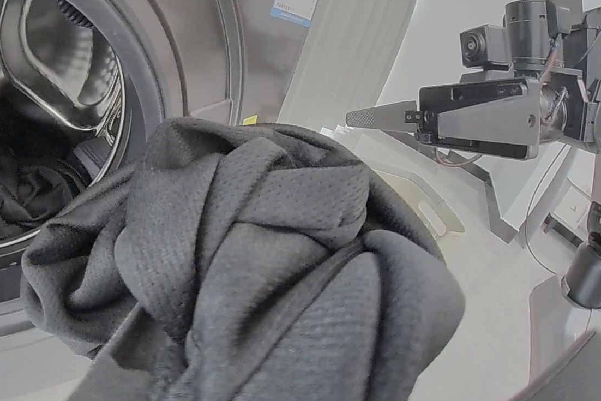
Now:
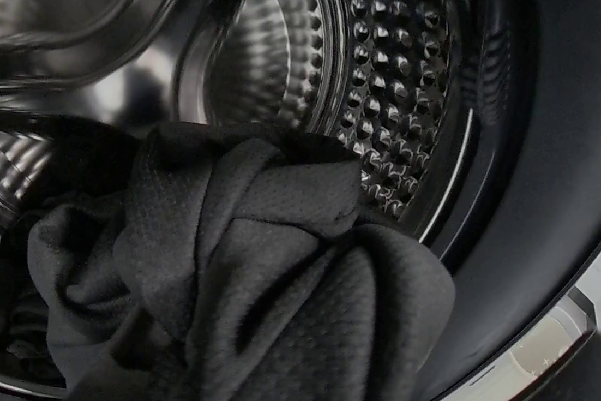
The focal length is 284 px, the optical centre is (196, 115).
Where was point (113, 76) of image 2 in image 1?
out of view
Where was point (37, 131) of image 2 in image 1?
out of view
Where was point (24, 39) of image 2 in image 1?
out of view
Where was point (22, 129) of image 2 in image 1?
out of view
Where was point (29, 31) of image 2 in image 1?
out of view
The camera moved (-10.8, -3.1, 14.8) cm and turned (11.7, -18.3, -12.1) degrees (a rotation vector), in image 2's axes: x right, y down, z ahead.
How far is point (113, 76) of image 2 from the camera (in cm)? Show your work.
Same point in image 1: out of view, so can't triangulate
Depth by eye ≈ 24.5 cm
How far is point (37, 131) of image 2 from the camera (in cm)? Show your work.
Same point in image 1: out of view, so can't triangulate
Depth by eye ≈ 27.5 cm
